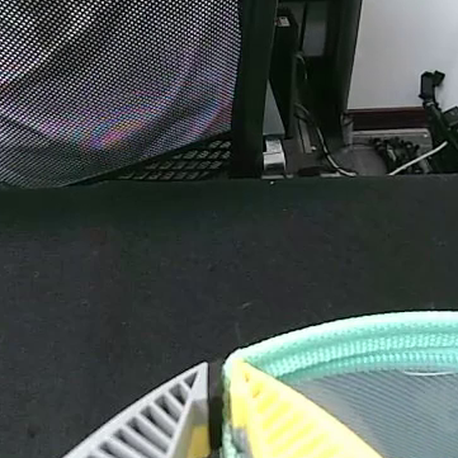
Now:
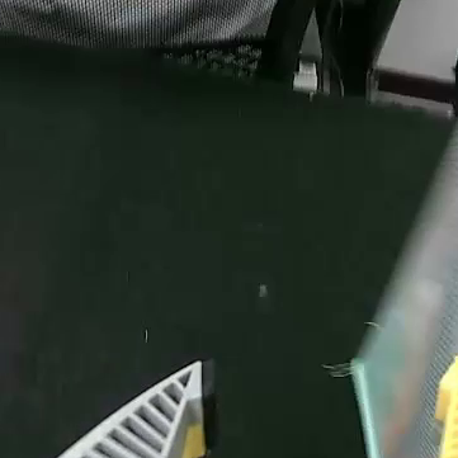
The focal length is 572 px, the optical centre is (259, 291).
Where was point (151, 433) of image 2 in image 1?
on the gripper
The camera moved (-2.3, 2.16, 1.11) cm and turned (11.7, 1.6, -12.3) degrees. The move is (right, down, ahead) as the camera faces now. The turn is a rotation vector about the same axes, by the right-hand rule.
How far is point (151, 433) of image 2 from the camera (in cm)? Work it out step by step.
Match in image 1: it moves with the camera, so can't triangulate
Estimated depth ≈ 11.2 cm
